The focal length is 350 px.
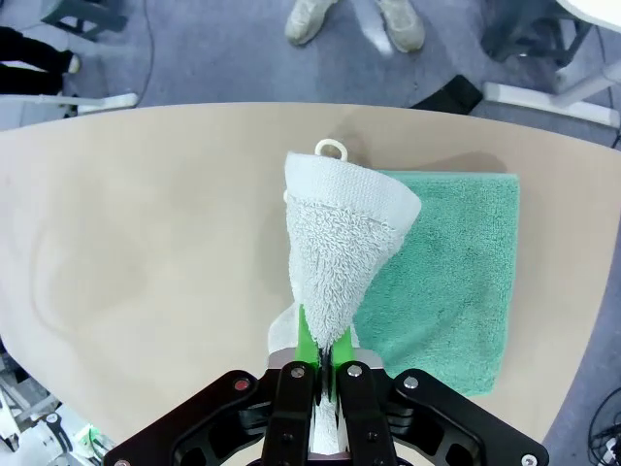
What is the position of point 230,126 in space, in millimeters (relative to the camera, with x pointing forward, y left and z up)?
(330, 81, 115)

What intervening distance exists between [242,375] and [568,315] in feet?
0.97

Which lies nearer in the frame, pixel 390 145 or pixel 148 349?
pixel 390 145

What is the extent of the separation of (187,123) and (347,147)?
17.7cm

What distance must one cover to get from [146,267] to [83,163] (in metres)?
0.19

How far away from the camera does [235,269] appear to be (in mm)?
356

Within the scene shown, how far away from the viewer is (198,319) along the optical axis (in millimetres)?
387

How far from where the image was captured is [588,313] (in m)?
0.24

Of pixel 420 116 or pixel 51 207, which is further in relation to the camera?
pixel 51 207

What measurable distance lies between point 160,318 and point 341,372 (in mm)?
371

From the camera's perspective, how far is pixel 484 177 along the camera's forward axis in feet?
0.80

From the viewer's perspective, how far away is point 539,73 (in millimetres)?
907

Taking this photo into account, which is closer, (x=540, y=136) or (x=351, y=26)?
(x=540, y=136)

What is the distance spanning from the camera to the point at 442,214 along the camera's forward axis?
0.26m

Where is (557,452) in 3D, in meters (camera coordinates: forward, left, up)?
(1.084, -1.104, -0.949)

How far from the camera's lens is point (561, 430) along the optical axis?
41.97 inches

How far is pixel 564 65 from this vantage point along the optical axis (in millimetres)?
858

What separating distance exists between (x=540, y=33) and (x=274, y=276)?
1184mm

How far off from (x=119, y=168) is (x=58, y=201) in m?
0.17

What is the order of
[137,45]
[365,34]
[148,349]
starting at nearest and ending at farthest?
[148,349] < [365,34] < [137,45]

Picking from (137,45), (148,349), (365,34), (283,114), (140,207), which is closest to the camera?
(283,114)

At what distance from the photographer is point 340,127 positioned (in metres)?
0.29

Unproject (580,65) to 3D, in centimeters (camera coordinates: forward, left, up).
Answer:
(83.9, -93.1, 61.3)
